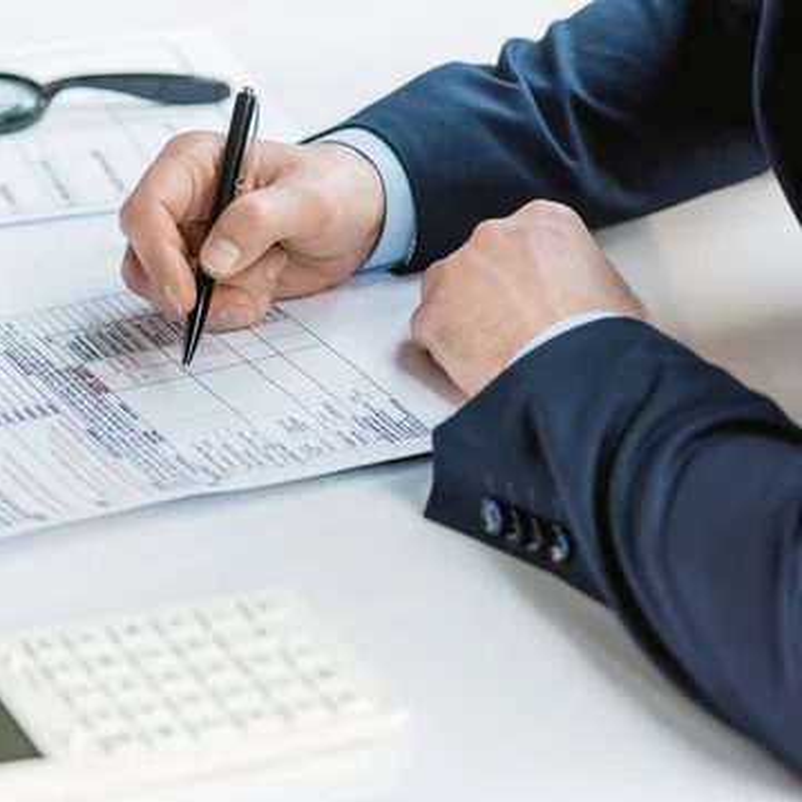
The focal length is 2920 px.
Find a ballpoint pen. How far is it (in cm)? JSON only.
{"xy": [217, 208], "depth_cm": 125.7}
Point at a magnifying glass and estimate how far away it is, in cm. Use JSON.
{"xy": [34, 99], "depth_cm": 143.2}
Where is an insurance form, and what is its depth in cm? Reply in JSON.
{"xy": [68, 414], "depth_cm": 117.5}
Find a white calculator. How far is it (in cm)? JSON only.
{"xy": [126, 702], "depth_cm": 100.1}
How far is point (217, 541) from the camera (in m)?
1.117
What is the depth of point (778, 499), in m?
1.053
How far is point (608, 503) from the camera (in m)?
1.079
